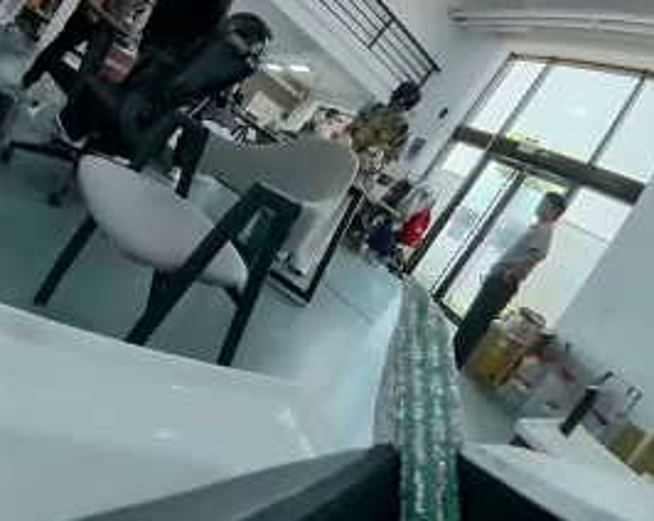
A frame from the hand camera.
Input: What's the depth of pixel (296, 266) in this frame?
(1) 1.0 metres
(2) 1.6 metres
(3) 2.5 metres
Output: (3)
Input: For this image, determine the depth of pixel (205, 433).
(1) 0.3 metres
(2) 0.6 metres
Output: (1)
Input: Quick one: depth of the green sparkly scrubber at (421, 497) (m)? Round it.
Output: 0.1 metres
